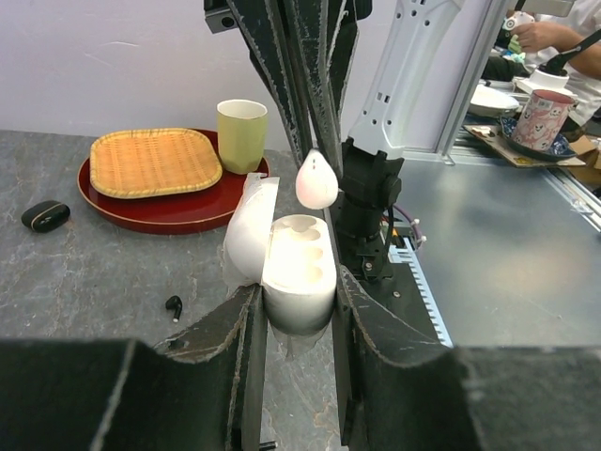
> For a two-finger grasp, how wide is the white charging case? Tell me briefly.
roughly 2.3 centimeters
